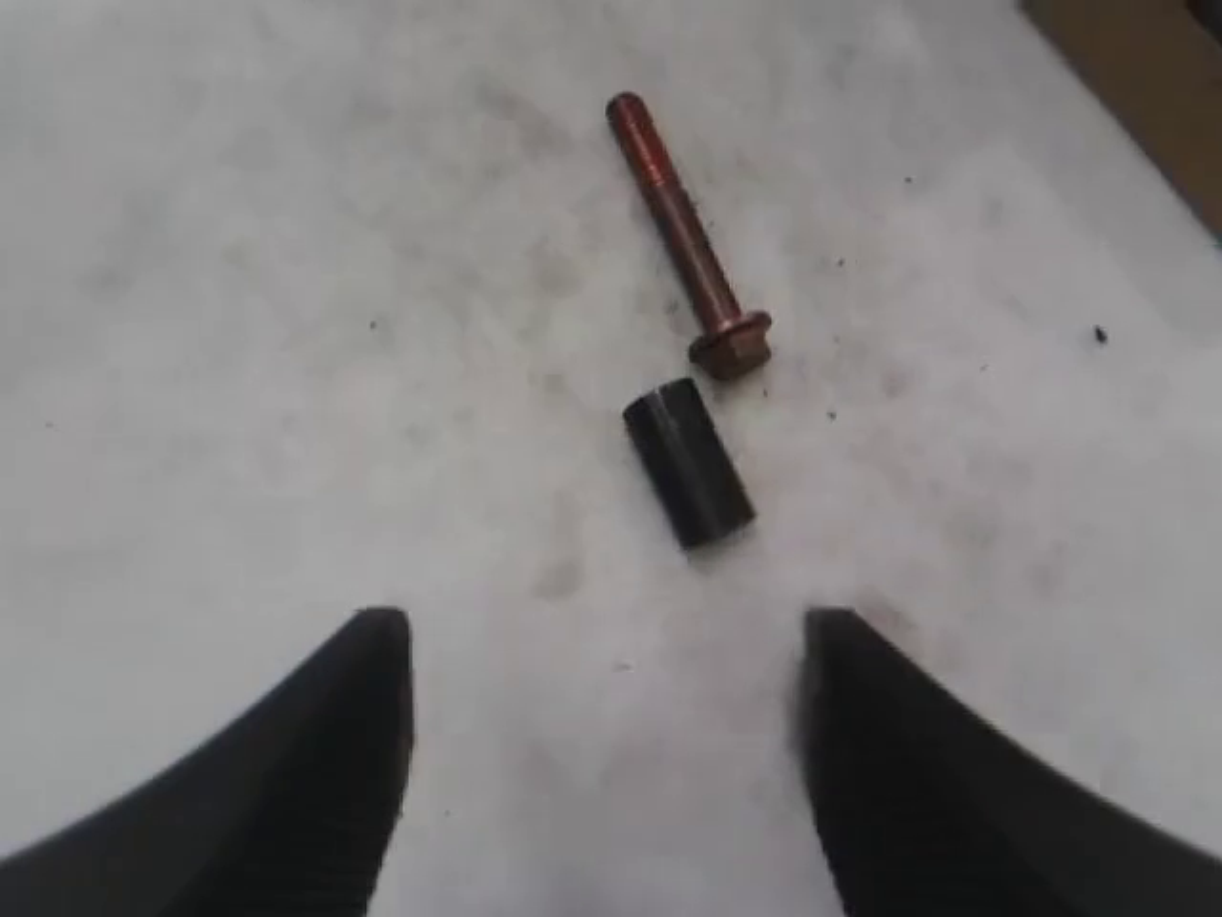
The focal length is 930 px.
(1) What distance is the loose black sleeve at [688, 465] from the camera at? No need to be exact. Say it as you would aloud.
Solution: twenty-one centimetres
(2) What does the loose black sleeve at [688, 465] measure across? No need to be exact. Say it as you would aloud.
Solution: two centimetres
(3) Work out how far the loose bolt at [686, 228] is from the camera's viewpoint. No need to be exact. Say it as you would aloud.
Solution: twenty-three centimetres
